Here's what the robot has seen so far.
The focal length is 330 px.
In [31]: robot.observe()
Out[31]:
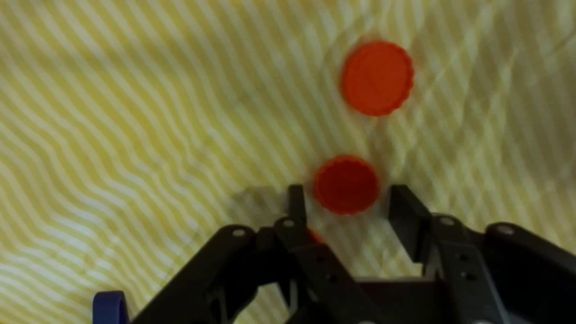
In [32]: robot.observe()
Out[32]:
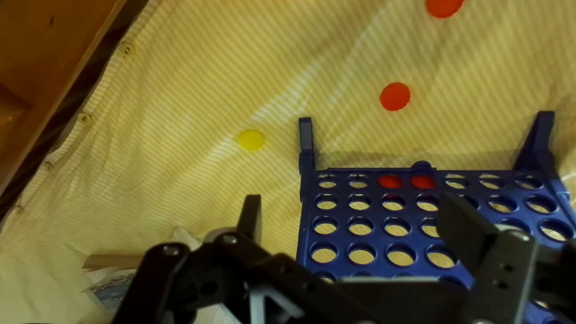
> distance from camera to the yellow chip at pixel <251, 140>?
About 410 mm.
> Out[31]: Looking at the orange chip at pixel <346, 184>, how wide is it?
About 29 mm.
